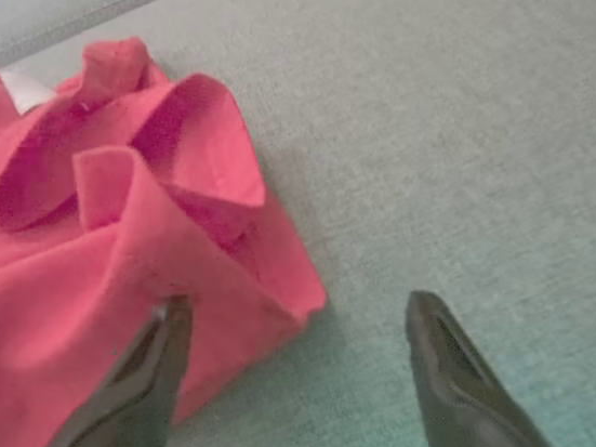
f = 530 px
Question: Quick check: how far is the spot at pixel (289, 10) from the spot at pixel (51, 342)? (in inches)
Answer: Around 8.7 inches.

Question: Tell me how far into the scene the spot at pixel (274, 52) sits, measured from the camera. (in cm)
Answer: Around 25.2 centimeters.

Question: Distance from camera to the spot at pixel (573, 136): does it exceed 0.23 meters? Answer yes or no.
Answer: No.

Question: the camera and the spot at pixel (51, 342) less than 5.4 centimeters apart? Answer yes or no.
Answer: No.

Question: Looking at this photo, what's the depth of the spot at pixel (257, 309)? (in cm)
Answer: Around 12.1 centimeters.

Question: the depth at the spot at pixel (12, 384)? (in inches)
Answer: Around 4.7 inches.

